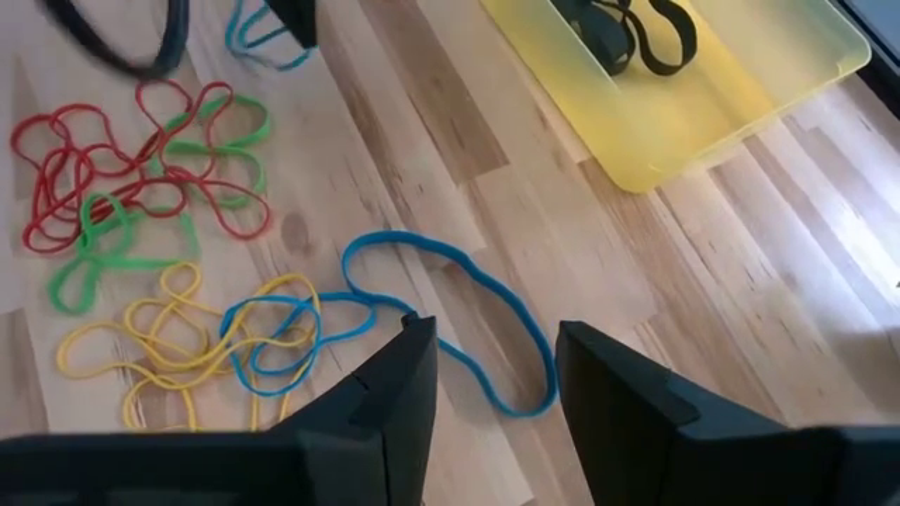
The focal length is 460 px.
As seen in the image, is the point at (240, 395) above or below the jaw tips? below
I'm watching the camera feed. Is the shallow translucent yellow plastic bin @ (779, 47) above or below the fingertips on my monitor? above
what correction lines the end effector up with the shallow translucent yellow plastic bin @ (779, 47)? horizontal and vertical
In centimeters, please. 24.1 to the right, 8.4 up
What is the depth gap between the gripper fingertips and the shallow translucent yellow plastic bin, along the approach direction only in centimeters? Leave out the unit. 29.6
